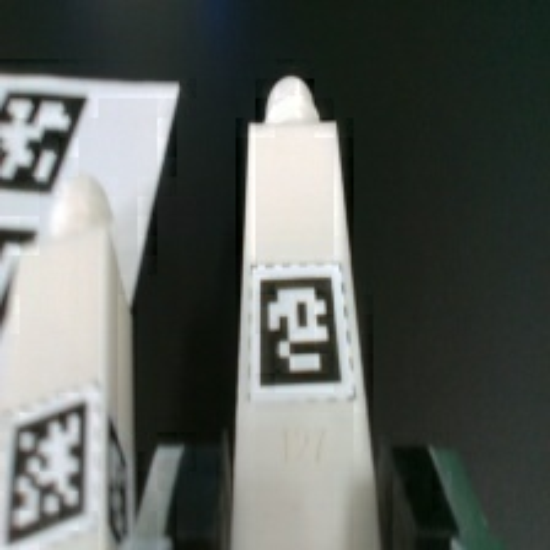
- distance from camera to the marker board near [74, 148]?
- 20.5 cm
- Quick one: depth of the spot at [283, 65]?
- 23.9 cm
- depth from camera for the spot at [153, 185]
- 19.4 cm
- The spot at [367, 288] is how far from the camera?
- 16.9 cm
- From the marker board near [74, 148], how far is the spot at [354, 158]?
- 14.7 cm
